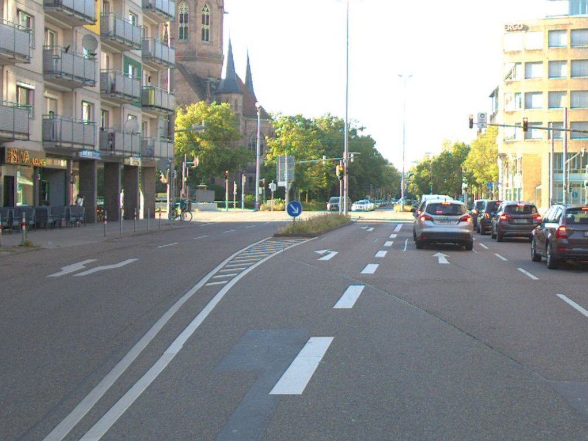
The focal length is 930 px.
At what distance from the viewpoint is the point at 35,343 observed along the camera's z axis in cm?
1011

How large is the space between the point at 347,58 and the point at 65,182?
2391cm

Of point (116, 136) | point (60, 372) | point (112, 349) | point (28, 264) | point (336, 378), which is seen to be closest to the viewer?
point (336, 378)

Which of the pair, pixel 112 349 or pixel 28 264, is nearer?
pixel 112 349

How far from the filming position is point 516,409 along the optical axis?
258 inches

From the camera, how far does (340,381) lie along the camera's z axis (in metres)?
7.51

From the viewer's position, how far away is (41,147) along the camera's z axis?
40.9 m

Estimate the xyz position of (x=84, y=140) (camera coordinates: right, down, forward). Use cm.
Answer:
(-953, -348, 4346)

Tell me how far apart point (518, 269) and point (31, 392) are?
14012mm

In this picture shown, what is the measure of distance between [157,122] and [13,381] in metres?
52.1

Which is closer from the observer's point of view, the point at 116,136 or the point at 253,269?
the point at 253,269

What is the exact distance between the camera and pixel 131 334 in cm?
1058

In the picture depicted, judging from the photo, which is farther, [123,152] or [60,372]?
[123,152]

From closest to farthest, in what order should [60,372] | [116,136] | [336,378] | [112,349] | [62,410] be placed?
[62,410] < [336,378] < [60,372] < [112,349] < [116,136]

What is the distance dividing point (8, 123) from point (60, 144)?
229 inches

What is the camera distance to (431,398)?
694cm

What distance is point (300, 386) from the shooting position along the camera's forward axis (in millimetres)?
7377

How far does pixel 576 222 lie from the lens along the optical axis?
20003 millimetres

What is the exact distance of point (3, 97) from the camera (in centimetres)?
3726

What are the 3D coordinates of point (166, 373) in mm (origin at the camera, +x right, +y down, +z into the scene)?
(-1077, 1234, 8091)

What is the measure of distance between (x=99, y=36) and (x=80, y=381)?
42272 mm

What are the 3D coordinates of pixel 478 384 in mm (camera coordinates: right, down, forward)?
(1480, 1256, 7426)

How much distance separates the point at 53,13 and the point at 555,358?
120 ft
